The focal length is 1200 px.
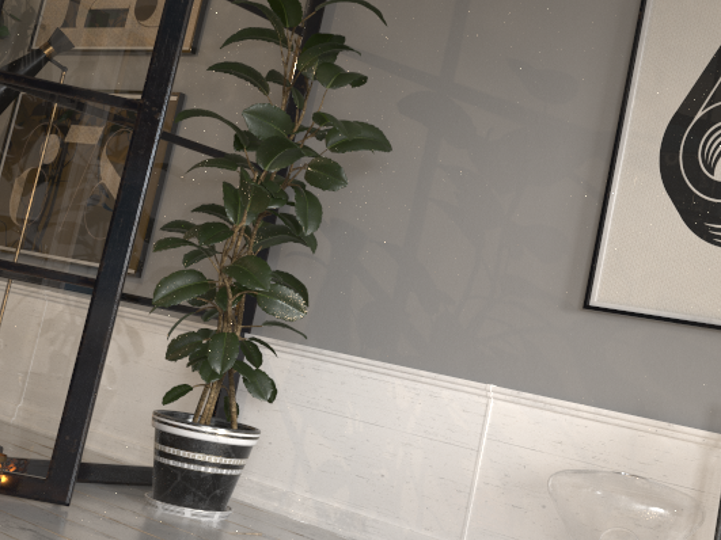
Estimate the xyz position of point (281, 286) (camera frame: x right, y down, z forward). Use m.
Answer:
(-0.25, 0.05, 3.90)

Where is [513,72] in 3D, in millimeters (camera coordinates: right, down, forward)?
(529, -683, 4094)

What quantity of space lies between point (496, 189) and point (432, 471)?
0.96 m

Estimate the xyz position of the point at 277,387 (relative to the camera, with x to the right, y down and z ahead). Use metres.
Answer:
(-0.30, 0.43, 4.55)

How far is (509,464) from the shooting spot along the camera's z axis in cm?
381

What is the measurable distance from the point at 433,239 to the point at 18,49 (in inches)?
58.2

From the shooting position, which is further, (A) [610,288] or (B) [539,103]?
(B) [539,103]

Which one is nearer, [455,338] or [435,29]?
[455,338]

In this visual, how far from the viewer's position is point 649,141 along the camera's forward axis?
366 centimetres

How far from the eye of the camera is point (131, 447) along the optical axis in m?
4.37

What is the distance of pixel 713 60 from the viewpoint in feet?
11.7

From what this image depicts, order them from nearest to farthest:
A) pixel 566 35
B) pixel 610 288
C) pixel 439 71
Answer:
pixel 610 288
pixel 566 35
pixel 439 71

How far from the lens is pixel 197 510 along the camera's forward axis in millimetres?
3934

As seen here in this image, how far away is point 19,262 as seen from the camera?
3.71m

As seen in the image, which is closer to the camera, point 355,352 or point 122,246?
point 122,246

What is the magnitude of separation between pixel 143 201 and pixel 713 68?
1783 millimetres

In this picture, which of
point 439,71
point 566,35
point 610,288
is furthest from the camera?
point 439,71

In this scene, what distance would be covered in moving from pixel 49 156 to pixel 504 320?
1508mm

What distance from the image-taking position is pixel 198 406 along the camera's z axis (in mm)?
4075

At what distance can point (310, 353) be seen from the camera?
4.45 meters

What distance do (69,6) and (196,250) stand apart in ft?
3.02

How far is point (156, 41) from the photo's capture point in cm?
375

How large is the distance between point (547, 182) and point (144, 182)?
4.21 feet
